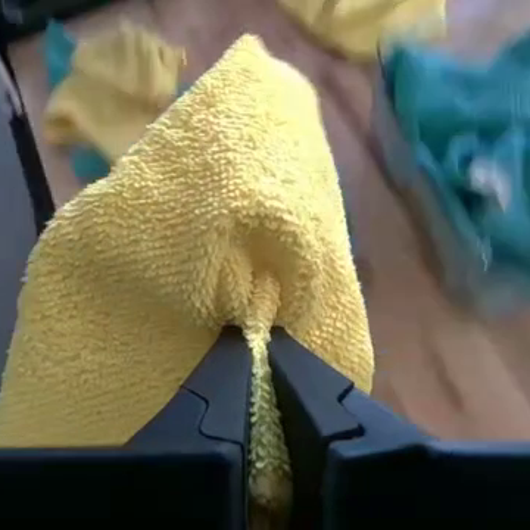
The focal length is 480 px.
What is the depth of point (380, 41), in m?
0.510
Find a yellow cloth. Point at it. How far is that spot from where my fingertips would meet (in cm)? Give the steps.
Where the fingertips would meet: pixel (257, 347), depth ~ 10.9 cm
Yellow cloth: pixel (114, 94), depth ~ 49.8 cm
Forward = object depth - fingertip depth = 49.8 - 10.9 = 38.9 cm
Right of the fingertips ~ -11.2 cm
Down from the fingertips ~ -19.8 cm
Total distance = sqrt(forward**2 + right**2 + down**2) = sqrt(38.9**2 + (-11.2)**2 + (-19.8)**2) = 45.1 cm
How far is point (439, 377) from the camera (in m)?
0.396
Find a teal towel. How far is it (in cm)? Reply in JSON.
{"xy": [501, 119], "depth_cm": 37.7}
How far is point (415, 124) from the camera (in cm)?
39.8
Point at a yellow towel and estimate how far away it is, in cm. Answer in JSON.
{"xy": [196, 243], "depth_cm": 10.9}
